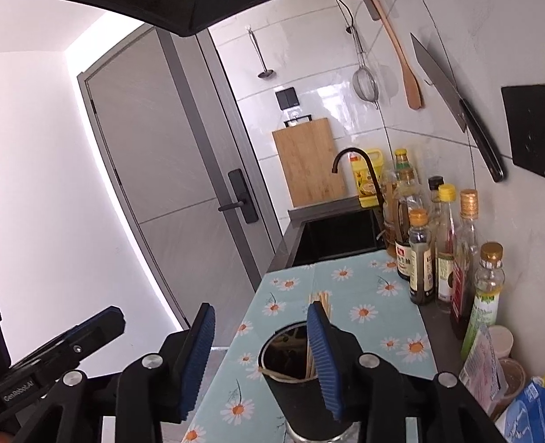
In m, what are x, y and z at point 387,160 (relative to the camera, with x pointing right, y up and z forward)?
(0.502, 0.275, 1.108)

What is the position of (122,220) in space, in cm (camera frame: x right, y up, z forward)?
(-94.7, 2.3, 155.4)

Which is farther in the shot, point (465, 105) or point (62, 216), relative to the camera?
point (62, 216)

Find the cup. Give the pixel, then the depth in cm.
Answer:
[306,411], 26.1 cm

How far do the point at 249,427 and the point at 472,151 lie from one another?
0.564 metres

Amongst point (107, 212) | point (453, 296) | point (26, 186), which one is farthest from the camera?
point (107, 212)

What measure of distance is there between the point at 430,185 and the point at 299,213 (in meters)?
0.828

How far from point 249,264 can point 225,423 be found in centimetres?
112.8

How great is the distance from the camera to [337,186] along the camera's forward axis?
118.8 centimetres

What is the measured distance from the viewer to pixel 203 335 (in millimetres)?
98

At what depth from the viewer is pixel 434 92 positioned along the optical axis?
15.99 inches

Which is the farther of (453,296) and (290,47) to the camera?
(290,47)

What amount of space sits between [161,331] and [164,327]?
3.8 cm

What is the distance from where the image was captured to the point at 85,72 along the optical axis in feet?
4.035

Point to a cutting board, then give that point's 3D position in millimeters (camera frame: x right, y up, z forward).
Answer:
(308, 161), at (159, 264, 1174)

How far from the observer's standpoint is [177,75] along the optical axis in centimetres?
117.8

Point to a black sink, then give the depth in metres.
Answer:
(337, 237), 1.189 metres

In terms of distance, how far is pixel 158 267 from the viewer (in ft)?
5.394

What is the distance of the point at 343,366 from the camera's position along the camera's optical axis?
7.8 cm

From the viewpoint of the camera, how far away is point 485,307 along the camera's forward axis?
10.82 inches
